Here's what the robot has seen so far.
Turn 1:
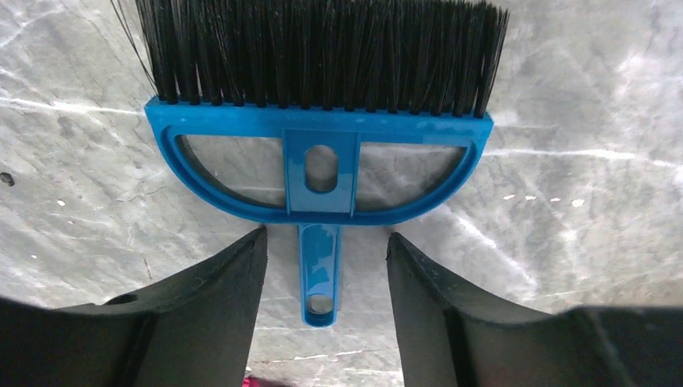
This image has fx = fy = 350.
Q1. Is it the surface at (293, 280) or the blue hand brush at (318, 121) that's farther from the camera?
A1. The surface at (293, 280).

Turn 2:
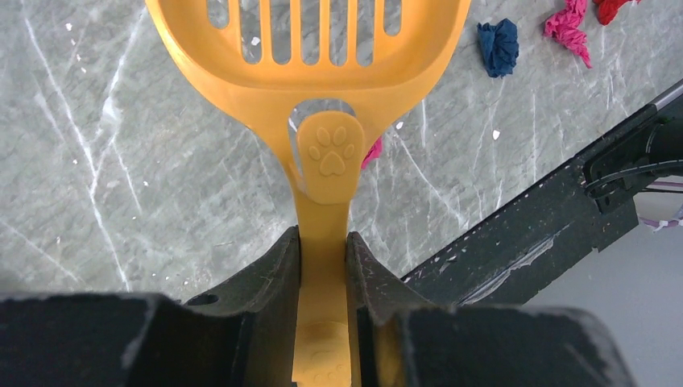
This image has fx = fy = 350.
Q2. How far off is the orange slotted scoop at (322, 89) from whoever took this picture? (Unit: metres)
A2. 0.118 m.

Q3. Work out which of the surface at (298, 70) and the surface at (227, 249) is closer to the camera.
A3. The surface at (298, 70).

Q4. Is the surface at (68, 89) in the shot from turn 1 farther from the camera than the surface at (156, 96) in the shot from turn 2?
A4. No.

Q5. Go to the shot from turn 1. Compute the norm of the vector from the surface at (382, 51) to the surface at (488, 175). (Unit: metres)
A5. 0.064 m.

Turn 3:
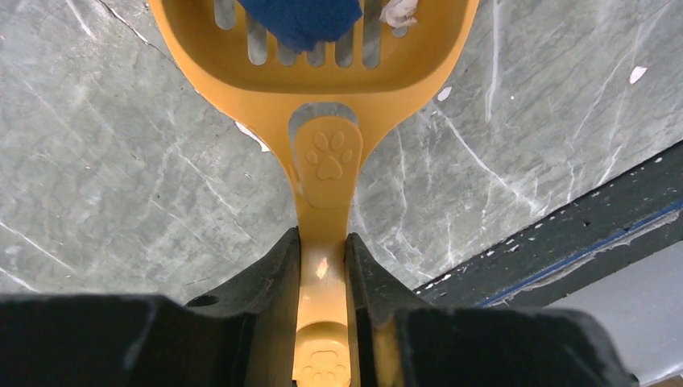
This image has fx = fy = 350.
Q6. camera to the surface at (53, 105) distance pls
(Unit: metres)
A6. 0.144 m.

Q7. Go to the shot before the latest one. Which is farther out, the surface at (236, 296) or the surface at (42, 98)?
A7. The surface at (42, 98).

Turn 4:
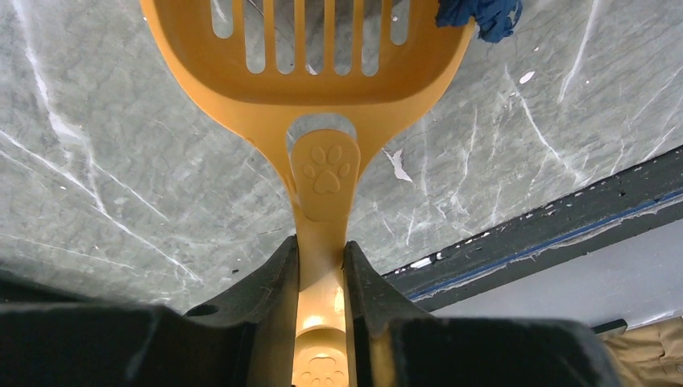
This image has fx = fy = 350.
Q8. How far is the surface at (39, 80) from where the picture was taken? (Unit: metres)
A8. 0.149 m.

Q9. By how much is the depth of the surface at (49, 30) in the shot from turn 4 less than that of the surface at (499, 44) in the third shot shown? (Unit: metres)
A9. 0.024 m.

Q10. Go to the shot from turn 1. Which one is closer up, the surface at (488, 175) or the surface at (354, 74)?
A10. The surface at (354, 74).

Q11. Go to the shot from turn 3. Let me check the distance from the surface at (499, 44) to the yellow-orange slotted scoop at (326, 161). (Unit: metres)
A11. 0.106 m.

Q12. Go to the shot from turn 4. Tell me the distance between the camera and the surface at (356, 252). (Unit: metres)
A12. 0.114 m.

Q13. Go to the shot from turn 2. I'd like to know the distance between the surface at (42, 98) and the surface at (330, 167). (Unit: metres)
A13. 0.255 m.

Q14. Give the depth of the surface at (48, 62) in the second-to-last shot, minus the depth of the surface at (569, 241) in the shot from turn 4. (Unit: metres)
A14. -0.185 m.

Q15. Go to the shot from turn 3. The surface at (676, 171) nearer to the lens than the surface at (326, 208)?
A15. No.

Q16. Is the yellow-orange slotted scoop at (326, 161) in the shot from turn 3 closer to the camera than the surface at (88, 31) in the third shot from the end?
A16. Yes.

